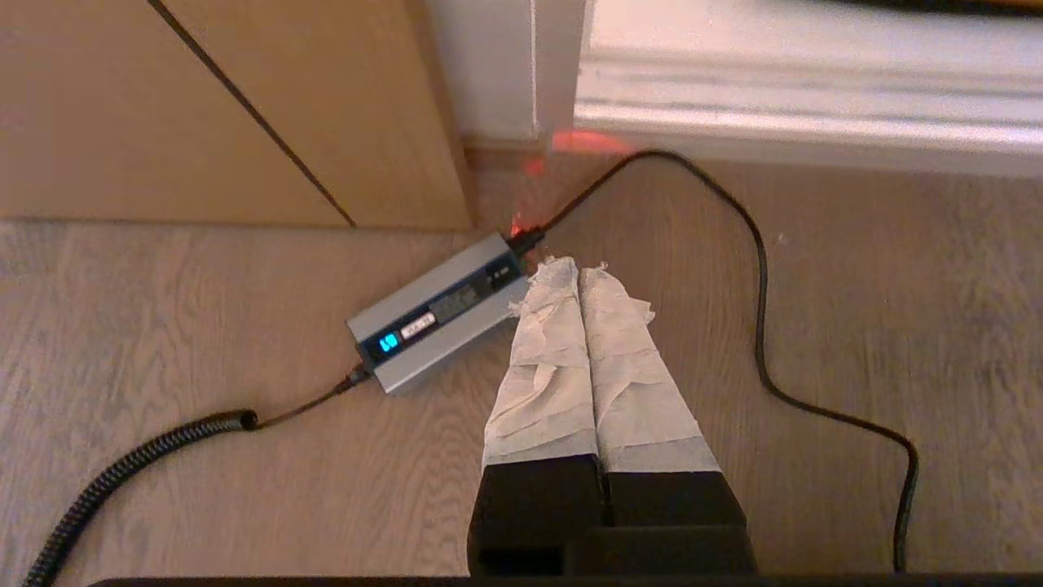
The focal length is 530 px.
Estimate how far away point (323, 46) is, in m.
0.375
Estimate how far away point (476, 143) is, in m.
0.712
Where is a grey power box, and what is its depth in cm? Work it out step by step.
Pixel: (433, 316)
Edge pixels: (365, 361), (521, 264)
Size in pixels = √((521 - 365)² + (361 - 264)²) = 184 px
Actual size ≈ 22.2 cm
Depth = focal length × actual size / size in pixels = 530 × 22.2 / 184 = 63.9 cm
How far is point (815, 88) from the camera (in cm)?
68.3
